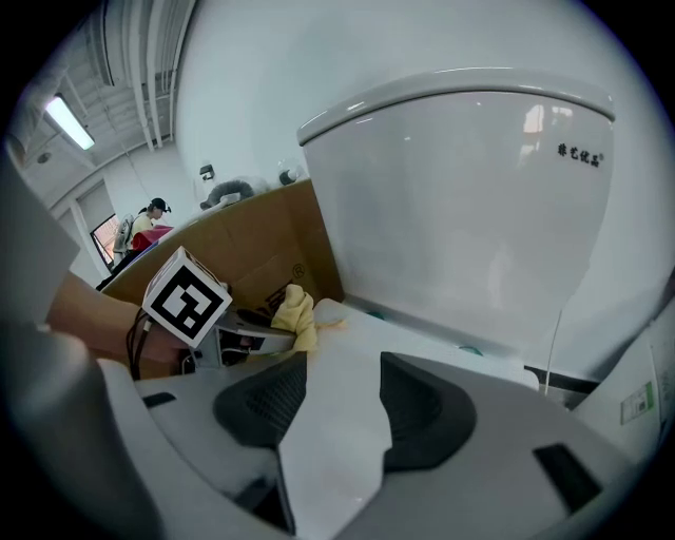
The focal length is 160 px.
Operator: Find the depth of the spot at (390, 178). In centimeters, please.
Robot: Around 14.9 cm
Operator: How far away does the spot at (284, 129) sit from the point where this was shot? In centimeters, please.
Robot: Around 42.4 cm
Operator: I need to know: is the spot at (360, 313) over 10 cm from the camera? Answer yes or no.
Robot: Yes
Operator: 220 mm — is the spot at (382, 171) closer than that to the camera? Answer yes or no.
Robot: Yes
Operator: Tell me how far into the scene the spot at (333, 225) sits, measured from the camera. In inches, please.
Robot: Around 9.7 in
